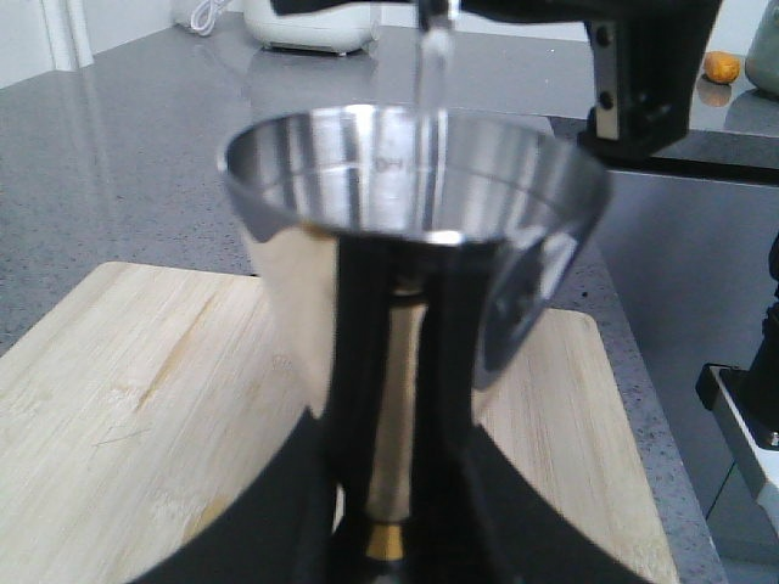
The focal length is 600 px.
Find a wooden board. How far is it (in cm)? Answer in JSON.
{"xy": [150, 396], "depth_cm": 25.7}
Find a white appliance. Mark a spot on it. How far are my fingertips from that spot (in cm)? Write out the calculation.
Where the fingertips would meet: pixel (387, 437), depth ≈ 11.6 cm
White appliance: pixel (342, 29), depth ≈ 91.5 cm
Forward = object depth - fingertip depth = 91.5 - 11.6 = 79.9 cm
Right of the fingertips ≈ -7.2 cm
Down from the fingertips ≈ -39.4 cm
Distance = √(forward² + right² + down²) = √(79.9² + (-7.2)² + (-39.4)²) = 89.4 cm
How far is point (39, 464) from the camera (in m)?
0.223
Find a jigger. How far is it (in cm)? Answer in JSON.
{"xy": [412, 237], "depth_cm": 6.6}
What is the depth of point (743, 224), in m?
0.758
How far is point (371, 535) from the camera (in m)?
0.070
